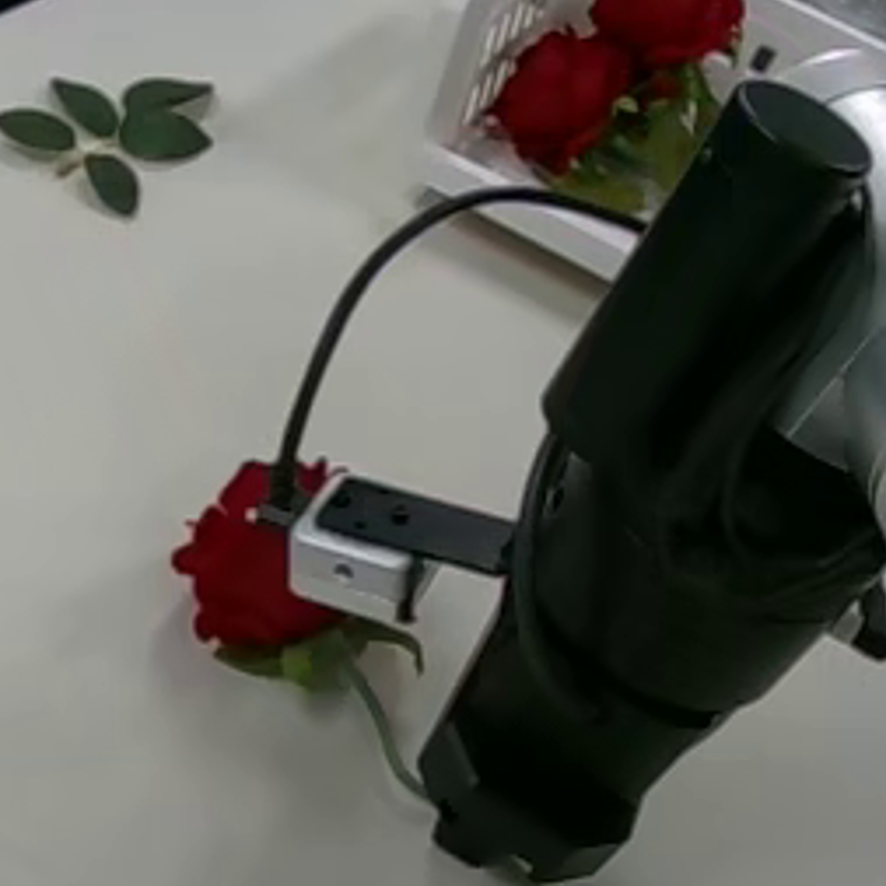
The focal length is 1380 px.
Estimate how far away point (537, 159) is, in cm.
82.9
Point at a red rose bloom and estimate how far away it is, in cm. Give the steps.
Pixel: (236, 576)
Opposite edges: (210, 504), (279, 650)
Span in pixels = √((279 - 210)² + (650 - 504)²) = 161 px
Actual span ≈ 5.9 cm
Depth = focal length · actual span / span in pixels = 1380 · 5.9 / 161 = 50.6 cm
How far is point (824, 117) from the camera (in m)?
0.30
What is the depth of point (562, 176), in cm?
82.4
